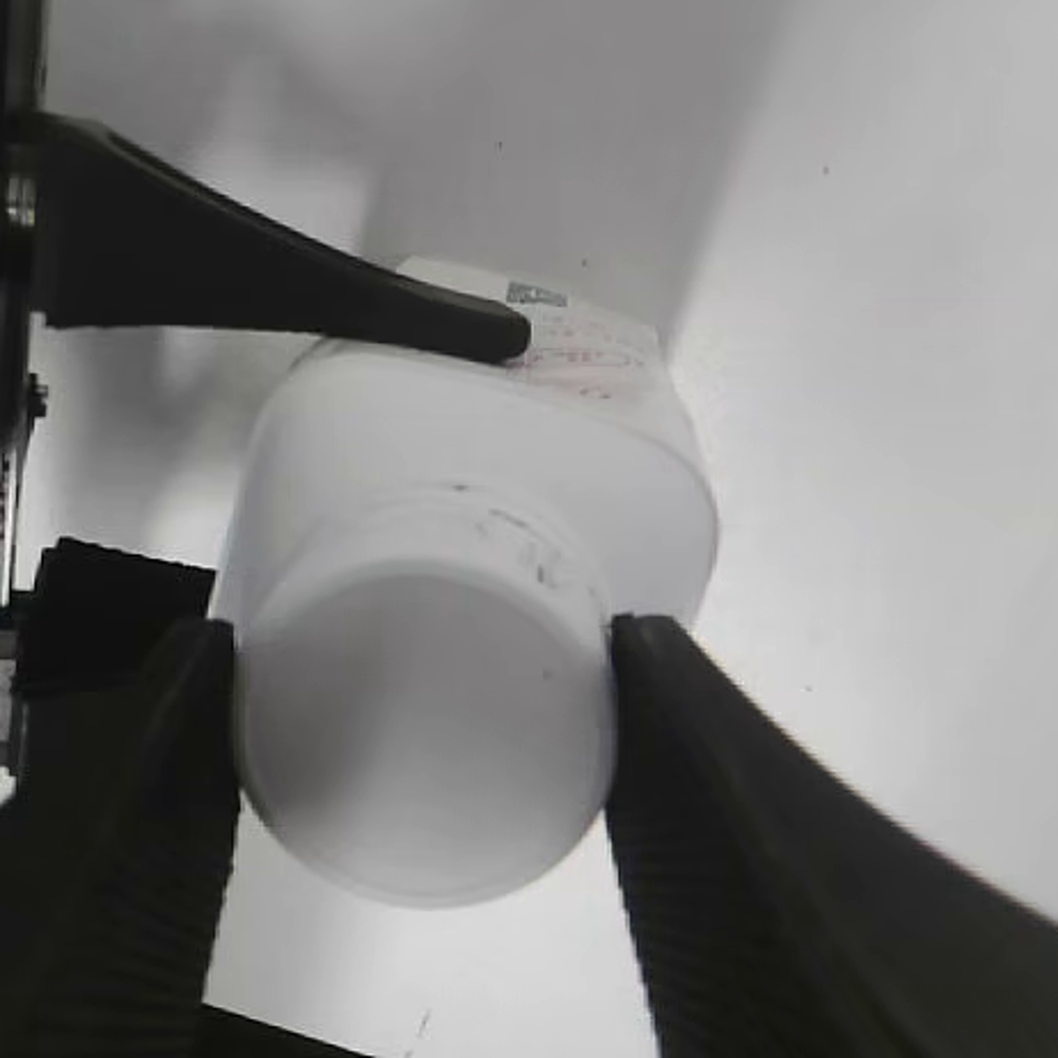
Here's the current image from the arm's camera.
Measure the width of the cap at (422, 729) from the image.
I'd estimate 0.034 m.
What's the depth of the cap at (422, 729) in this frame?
It's roughly 0.103 m from the lens.
